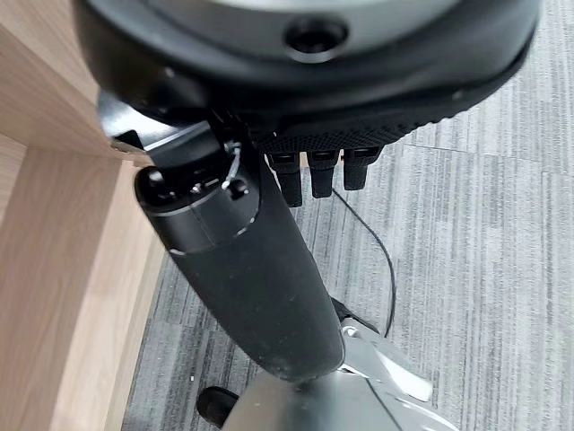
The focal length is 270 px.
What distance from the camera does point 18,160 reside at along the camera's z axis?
54.5 cm

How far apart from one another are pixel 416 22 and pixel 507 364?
2.393 feet

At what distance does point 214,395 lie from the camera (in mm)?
534

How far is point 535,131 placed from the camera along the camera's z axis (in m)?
0.629

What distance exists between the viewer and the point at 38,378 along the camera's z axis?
495mm

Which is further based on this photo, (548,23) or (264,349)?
(548,23)

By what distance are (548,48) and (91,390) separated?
4.131 feet

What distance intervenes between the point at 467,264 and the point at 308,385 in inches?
22.29

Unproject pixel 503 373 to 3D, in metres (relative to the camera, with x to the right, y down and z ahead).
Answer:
(0.436, 0.298, 0.544)

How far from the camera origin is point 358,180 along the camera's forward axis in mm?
145

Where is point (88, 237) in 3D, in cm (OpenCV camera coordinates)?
(-38.5, 2.5, 53.5)

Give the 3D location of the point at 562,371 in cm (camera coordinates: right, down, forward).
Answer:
(55.9, 29.5, 54.0)

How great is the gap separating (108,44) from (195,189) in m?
0.029

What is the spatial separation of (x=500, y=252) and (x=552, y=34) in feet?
1.949

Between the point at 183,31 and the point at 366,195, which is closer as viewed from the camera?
the point at 183,31

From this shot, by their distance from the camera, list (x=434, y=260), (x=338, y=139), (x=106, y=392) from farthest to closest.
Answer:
1. (x=434, y=260)
2. (x=106, y=392)
3. (x=338, y=139)

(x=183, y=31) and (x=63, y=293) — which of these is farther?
(x=63, y=293)

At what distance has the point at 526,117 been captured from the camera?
636mm

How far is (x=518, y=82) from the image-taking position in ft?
2.143

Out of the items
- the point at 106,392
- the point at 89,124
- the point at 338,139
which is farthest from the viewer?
the point at 106,392

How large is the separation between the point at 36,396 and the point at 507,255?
960mm

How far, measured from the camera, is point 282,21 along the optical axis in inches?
1.66

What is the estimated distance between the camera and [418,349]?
557 mm
